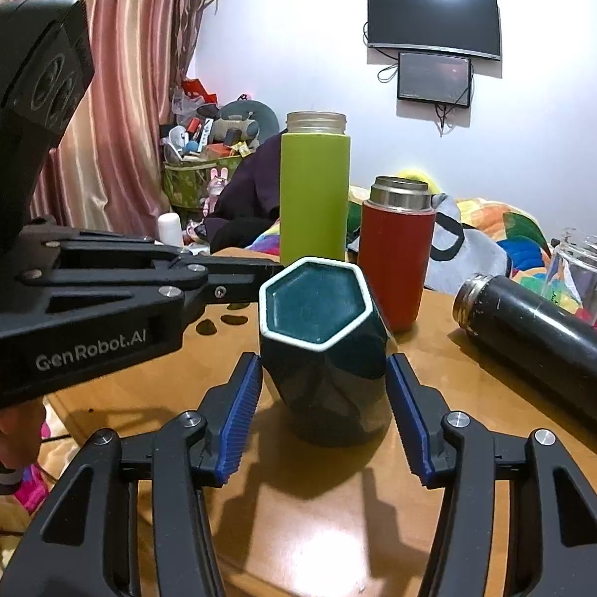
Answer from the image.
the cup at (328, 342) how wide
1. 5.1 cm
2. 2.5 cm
1
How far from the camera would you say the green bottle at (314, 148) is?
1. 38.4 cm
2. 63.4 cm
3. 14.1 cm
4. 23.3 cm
4
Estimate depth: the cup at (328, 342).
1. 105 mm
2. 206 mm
1
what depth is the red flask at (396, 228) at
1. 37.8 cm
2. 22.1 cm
2
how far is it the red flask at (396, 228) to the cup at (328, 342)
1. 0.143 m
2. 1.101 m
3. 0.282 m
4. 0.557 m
1
